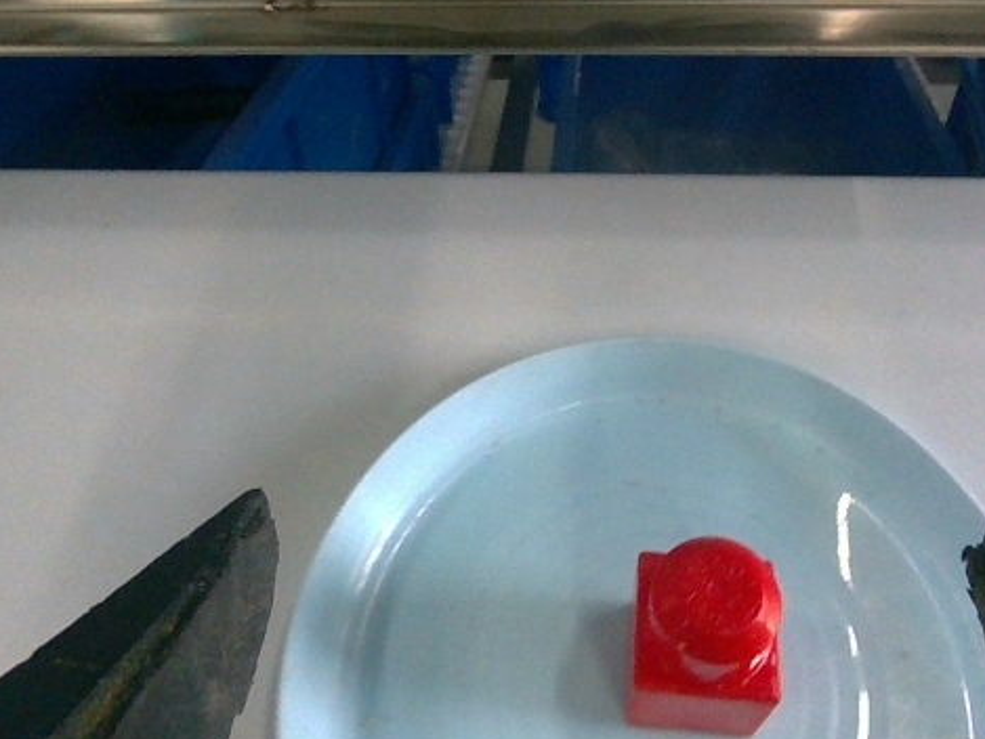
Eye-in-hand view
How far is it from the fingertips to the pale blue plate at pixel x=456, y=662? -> About 13.9 cm
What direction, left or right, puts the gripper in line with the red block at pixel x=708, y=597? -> Right
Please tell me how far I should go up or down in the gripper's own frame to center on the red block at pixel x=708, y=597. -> 6.6 cm down
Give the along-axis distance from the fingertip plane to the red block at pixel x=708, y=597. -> About 4.8 cm
